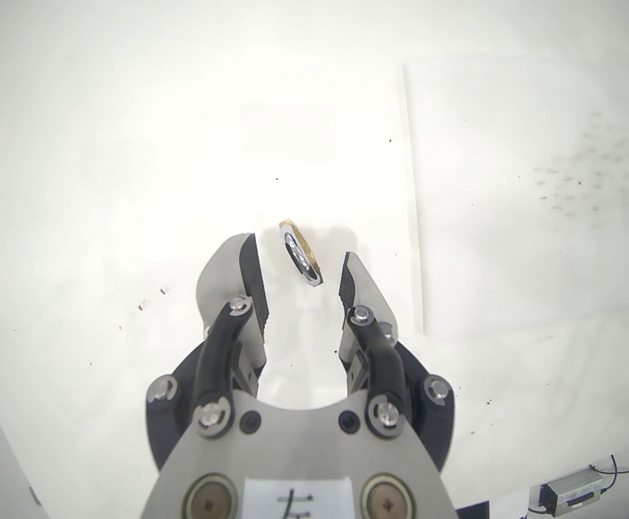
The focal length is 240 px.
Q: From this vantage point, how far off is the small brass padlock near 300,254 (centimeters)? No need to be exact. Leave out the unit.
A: 15
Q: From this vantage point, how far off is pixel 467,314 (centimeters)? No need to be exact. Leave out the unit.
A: 18
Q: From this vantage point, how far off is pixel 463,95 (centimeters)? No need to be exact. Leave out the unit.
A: 16
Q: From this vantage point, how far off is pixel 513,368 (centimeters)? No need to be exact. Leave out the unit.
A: 18
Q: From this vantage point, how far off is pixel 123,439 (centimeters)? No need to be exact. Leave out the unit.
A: 20
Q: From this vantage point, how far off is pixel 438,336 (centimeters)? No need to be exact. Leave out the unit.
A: 18
